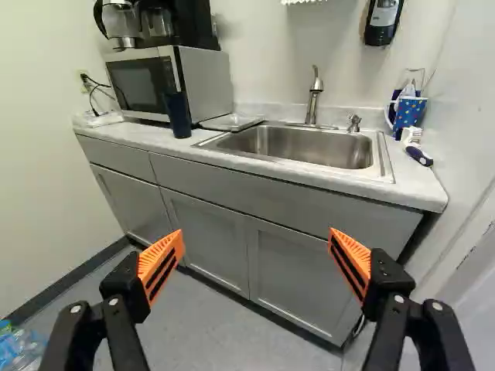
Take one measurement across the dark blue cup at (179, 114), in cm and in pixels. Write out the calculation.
Physical size ≈ 7.4 cm
Edge pixels: (169, 117), (188, 113)
Size in pixels = √((188 - 169)² + (117 - 113)²) = 19 px
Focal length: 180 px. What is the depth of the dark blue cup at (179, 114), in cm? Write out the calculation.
Depth = focal length × physical size / size in pixels = 180 × 7.4 / 19 = 70.1 cm
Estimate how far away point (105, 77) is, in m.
1.055
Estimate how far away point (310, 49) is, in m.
0.848
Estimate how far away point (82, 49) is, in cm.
92.1
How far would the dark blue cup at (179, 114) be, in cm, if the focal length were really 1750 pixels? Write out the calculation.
Depth = focal length × physical size / size in pixels = 1750 × 7.4 / 19 = 681.6 cm
